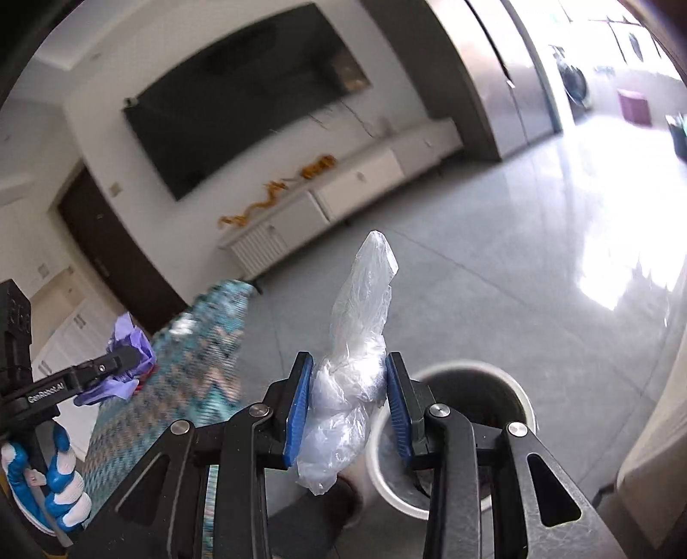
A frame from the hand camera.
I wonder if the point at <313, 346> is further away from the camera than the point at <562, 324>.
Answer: Yes
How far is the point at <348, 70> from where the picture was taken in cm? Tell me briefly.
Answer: Around 136 centimetres.
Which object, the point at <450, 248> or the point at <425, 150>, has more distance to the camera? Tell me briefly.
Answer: The point at <425, 150> is the more distant one.
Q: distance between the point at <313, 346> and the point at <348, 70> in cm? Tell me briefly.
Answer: roughly 179 centimetres
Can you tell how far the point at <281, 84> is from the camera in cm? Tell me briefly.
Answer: Approximately 129 centimetres.
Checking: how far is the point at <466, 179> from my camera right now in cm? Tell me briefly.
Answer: Looks like 148 centimetres.
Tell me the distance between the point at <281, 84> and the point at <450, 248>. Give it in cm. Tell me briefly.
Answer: It comes to 147 centimetres.
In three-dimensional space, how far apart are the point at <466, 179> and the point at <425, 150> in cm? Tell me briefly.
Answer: Roughly 35 centimetres in a straight line.
